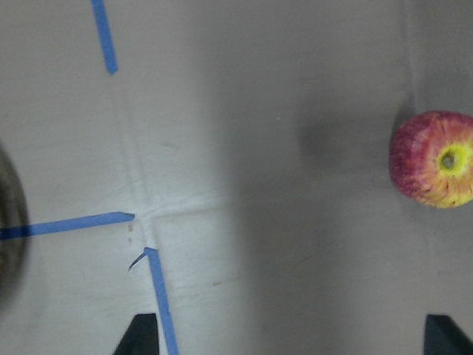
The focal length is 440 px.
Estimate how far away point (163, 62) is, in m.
0.344
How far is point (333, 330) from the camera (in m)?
0.383
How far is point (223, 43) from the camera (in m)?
0.339
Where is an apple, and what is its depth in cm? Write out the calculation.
Pixel: (440, 148)
Edges: (436, 206), (441, 111)
Apparent span = √((441 - 436)² + (206 - 111)²) = 95 px
True span ≈ 6.7 cm
Distance = focal length · true span / apparent span = 440 · 6.7 / 95 = 31.0 cm
